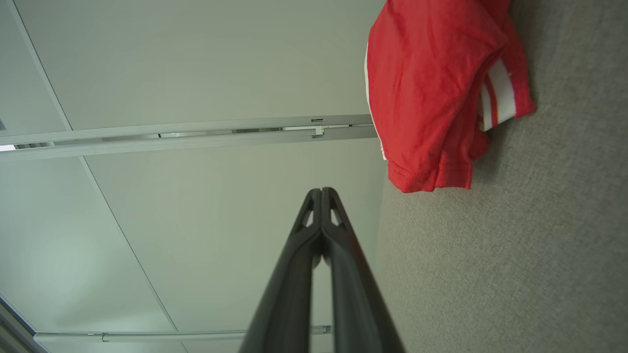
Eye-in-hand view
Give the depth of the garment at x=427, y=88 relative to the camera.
12.9cm

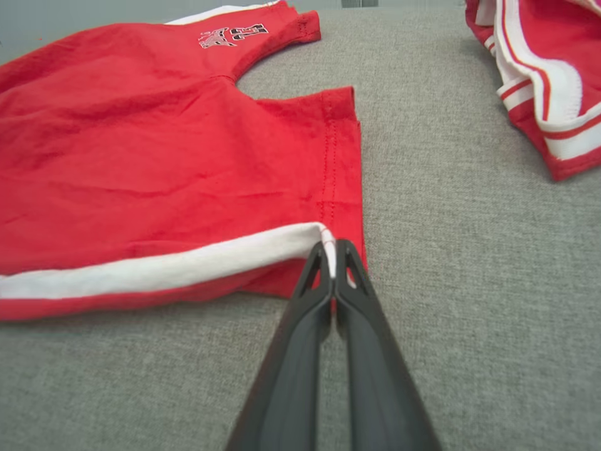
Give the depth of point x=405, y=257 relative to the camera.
11.9cm

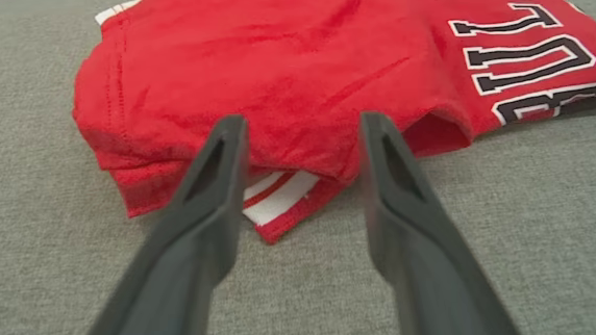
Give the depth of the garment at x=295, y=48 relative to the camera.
19.4cm

